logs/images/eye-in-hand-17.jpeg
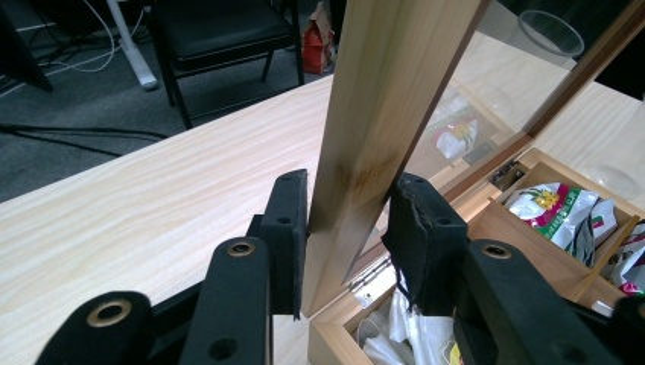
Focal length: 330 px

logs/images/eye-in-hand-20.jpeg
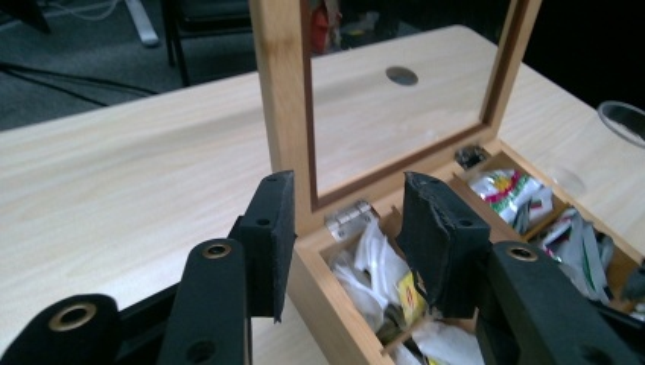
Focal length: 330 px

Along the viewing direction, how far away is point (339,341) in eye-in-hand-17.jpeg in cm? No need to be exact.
16 centimetres
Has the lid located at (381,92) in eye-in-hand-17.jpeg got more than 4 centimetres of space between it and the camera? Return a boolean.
true
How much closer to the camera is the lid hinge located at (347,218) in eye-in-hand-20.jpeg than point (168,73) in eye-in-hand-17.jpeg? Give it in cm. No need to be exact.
77 centimetres
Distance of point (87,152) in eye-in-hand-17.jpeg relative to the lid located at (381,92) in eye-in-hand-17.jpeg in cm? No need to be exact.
146 centimetres
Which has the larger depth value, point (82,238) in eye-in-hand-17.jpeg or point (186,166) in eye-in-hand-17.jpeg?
point (186,166) in eye-in-hand-17.jpeg
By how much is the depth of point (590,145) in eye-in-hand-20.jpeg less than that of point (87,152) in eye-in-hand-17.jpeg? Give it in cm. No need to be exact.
87 centimetres
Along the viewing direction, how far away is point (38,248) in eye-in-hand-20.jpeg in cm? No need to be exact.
26 centimetres
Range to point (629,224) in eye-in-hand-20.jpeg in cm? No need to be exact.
37 centimetres
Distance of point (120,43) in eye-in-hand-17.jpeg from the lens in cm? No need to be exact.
163 centimetres
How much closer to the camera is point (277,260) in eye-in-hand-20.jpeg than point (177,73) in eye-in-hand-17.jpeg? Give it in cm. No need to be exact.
107 centimetres
